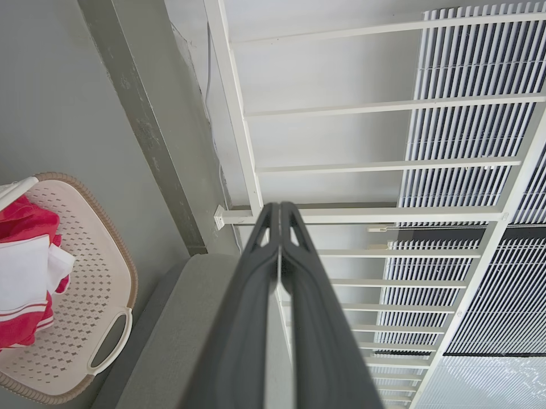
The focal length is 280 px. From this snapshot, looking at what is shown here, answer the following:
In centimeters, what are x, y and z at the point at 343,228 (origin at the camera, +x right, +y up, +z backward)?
(31.0, -10.4, -124.1)

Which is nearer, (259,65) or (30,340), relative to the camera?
(30,340)

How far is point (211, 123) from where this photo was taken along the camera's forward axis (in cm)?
100.7

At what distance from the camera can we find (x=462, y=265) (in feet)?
3.553

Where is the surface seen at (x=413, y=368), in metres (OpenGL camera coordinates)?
(0.713, -0.834, -1.406)

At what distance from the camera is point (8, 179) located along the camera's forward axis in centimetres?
40.0

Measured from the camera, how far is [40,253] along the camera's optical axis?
0.378m

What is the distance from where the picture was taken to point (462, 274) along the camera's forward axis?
1111mm

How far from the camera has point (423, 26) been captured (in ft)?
1.981

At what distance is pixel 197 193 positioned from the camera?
2.899 feet

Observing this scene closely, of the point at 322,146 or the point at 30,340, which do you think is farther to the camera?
the point at 322,146

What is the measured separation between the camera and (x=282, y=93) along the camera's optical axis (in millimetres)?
968

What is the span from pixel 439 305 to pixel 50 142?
58.22 inches

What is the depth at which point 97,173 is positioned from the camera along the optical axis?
575mm

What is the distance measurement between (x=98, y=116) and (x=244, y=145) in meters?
0.385

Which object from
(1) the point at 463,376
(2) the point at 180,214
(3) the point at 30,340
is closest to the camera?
(3) the point at 30,340

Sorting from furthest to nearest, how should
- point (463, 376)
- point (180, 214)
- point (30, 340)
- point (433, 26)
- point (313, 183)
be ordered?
1. point (463, 376)
2. point (313, 183)
3. point (180, 214)
4. point (433, 26)
5. point (30, 340)

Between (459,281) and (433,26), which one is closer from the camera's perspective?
(433,26)

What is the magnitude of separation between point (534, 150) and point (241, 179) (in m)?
0.949

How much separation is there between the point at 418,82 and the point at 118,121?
78.3cm

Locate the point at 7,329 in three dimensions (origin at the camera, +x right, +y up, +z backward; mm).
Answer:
(-356, -170, -349)

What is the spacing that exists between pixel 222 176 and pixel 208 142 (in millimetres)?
174

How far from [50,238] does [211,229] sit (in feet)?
1.993
